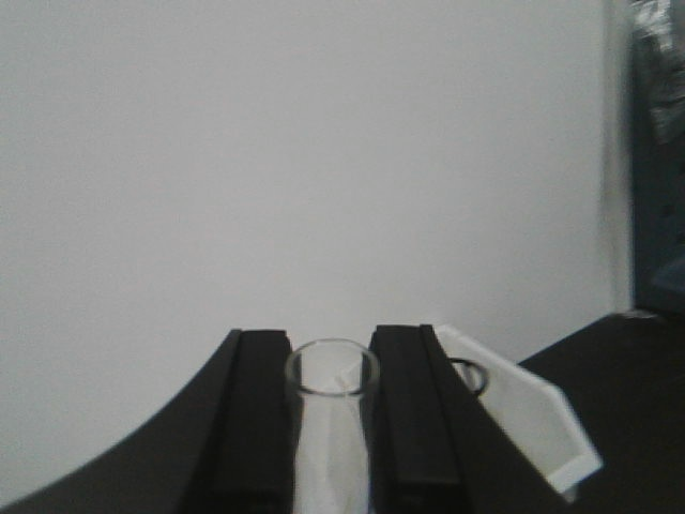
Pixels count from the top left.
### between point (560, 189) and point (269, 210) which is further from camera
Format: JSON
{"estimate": "point (560, 189)"}

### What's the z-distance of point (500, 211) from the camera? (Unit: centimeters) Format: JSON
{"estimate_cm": 73.7}

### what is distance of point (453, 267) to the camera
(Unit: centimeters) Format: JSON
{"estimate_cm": 71.7}

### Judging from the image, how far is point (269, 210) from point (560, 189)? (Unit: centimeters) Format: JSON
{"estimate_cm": 45.6}

